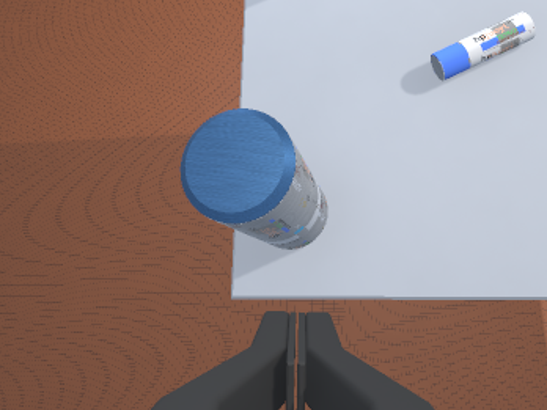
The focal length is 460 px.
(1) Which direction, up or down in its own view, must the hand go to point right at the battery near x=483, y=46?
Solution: Up
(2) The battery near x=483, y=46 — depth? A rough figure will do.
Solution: ~32 centimeters
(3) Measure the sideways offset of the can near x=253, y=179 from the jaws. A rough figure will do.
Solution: Left by 2 centimeters
